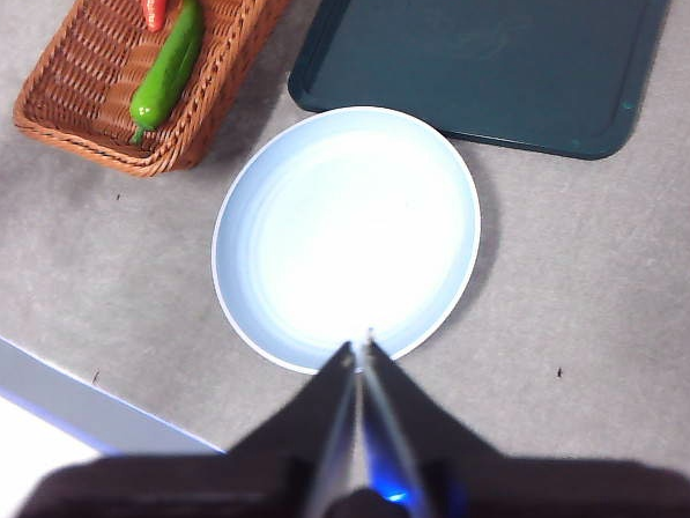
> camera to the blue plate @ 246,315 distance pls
Estimated at 39.7 cm.
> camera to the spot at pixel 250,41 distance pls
Estimated at 42.9 cm.
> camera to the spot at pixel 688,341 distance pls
Estimated at 30.1 cm.
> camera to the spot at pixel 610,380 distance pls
Estimated at 30.8 cm.
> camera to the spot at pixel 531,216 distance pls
Estimated at 35.2 cm.
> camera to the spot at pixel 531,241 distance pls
Estimated at 34.7 cm.
